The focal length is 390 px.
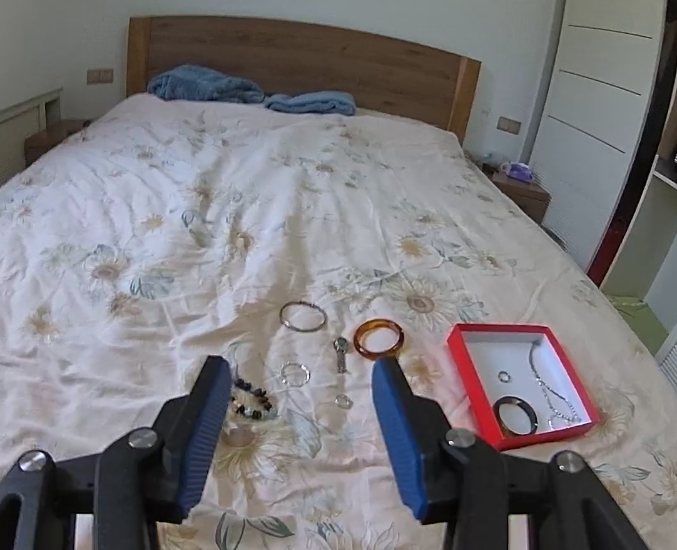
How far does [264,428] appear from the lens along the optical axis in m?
0.407

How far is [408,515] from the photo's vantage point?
33.5 centimetres

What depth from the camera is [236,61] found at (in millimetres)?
1644

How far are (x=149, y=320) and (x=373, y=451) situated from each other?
339 mm

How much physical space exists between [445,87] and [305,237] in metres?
1.577

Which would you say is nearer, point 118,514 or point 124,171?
point 118,514

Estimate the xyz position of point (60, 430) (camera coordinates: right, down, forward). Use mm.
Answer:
(-300, 175, 315)

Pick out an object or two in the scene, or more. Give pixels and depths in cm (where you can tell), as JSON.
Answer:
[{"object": "watch", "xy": [341, 355], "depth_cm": 53.7}, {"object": "bed", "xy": [194, 219], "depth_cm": 73.3}, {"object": "wooden headboard", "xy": [301, 56], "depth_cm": 168.0}, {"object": "small ring", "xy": [503, 376]}, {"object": "clear bracelet", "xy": [295, 375]}, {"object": "red box", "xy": [460, 361], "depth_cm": 52.7}]

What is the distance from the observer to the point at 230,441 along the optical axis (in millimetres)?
382

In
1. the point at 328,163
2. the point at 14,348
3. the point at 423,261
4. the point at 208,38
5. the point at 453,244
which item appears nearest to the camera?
the point at 14,348

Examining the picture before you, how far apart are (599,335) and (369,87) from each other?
5.331ft

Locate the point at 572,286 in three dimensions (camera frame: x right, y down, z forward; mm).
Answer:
(568, 32, 805)

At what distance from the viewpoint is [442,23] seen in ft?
5.535

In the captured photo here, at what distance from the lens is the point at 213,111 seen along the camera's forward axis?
139.7 cm

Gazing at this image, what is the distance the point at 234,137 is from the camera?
1.233 m

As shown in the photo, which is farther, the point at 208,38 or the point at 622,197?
the point at 208,38

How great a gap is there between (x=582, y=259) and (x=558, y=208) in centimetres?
35.3

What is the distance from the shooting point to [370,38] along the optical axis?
167.7cm
